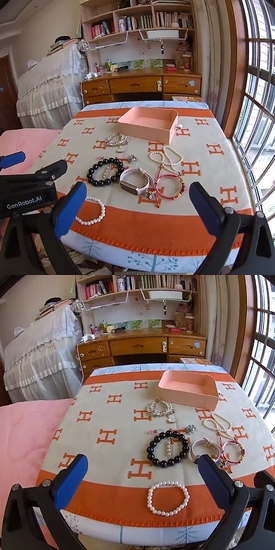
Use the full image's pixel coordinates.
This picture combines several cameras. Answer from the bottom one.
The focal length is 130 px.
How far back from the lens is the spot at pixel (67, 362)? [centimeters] ~110.0 centimeters
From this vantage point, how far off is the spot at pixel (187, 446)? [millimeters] ~254 millimeters
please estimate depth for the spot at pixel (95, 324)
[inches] ~50.4 inches
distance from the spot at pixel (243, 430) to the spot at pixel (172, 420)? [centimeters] ~21.2 centimeters
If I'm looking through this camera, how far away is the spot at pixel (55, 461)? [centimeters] ~26.5 centimeters
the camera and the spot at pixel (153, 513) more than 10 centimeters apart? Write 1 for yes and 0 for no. 1
